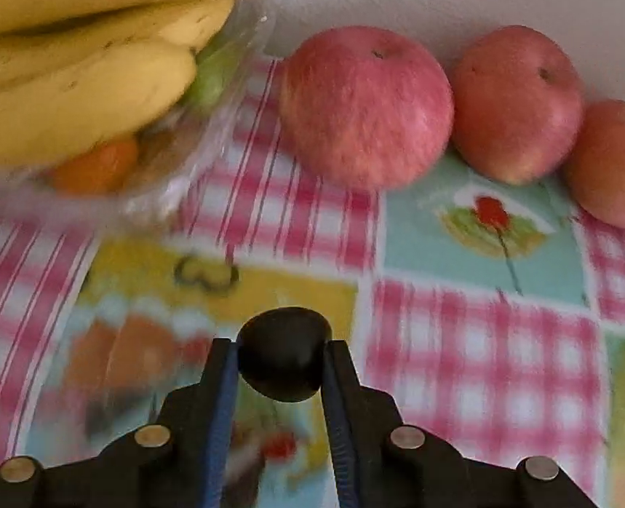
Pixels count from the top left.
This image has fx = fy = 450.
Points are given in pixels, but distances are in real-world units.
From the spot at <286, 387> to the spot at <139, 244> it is 9.6 centimeters.
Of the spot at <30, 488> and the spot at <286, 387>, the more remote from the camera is the spot at <286, 387>.
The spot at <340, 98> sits 15.7 centimeters from the camera.
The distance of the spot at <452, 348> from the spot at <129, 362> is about 12.8 centimeters.
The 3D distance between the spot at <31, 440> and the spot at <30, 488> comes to 10.0 centimeters.
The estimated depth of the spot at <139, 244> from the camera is 17.7 centimeters.
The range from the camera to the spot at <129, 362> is 15.4 centimeters.
